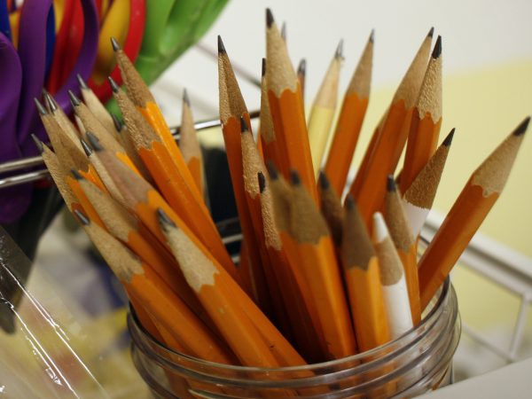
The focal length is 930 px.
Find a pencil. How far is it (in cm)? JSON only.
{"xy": [234, 164], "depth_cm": 23.7}
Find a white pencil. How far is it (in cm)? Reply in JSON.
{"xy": [392, 280], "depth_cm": 20.0}
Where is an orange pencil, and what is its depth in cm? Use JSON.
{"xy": [287, 108], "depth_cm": 21.3}
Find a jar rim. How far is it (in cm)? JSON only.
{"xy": [359, 356], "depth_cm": 20.9}
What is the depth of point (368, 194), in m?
0.231
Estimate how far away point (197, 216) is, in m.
0.228
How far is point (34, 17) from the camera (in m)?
0.264
